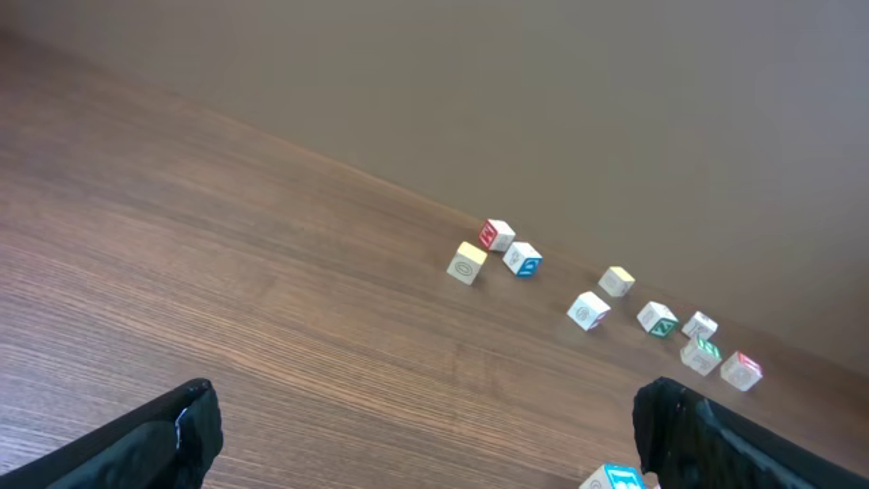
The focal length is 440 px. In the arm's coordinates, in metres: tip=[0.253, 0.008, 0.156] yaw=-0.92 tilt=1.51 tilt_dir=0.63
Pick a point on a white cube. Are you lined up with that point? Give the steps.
White cube: pixel (589, 310)
Spot straight below the gripper: below the picture
Gap right in the picture: about 0.251 m
Gap up in the picture: about 0.331 m
Picture right, in the arm's axes = (cos(yaw), sin(yaw)) = (cos(-0.92), sin(-0.92)) = (0.606, -0.796)
Picture up, in the arm's axes = (-sin(yaw), cos(yaw)) = (0.796, 0.606)
Move = gap right * picture right + gap up * picture up = 0.251 * (0.606, -0.796) + 0.331 * (0.796, 0.606) = (0.416, 0.001) m
Goal = tip + move = (0.253, 0.008) + (0.416, 0.001) = (0.669, 0.009) m
Length of the move = sqrt(0.416^2 + 0.001^2) = 0.416 m
Lined up (within 0.02 m)? 0.416 >= 0.02, so no
